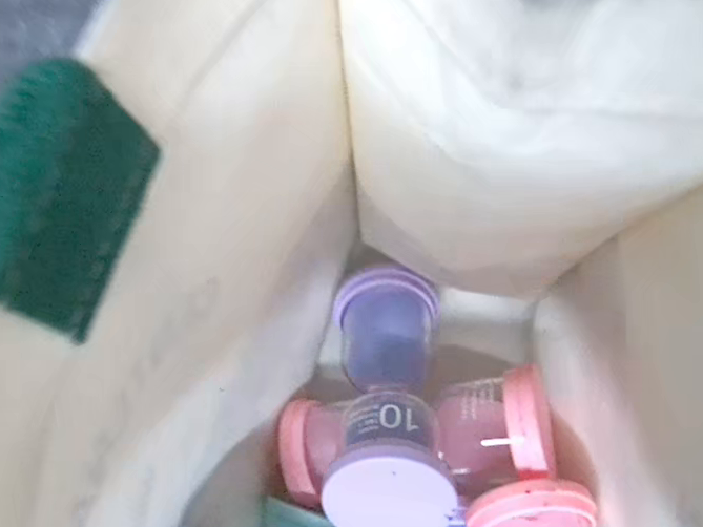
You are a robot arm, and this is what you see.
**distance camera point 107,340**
13.7 centimetres

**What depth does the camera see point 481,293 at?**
28.7 centimetres

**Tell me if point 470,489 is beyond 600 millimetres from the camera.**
No

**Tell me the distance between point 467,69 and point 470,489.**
17.8 centimetres

